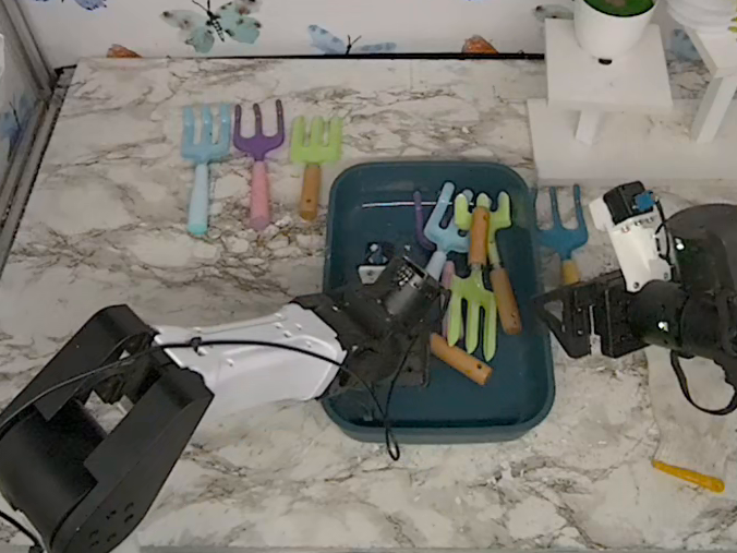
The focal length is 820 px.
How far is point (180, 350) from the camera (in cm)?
52.5
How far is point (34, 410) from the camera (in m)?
0.49
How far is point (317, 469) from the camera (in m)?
0.87
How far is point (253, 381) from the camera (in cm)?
56.5
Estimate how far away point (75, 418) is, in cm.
50.6
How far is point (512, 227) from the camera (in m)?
1.05
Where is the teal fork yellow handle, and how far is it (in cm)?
(560, 236), 105.9 cm
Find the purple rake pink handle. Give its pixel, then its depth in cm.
(258, 177), 110.2 cm
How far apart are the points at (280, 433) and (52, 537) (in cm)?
45.3
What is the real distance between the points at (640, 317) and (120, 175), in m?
0.73
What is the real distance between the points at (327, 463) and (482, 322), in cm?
23.4
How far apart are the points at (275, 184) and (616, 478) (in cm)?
55.2
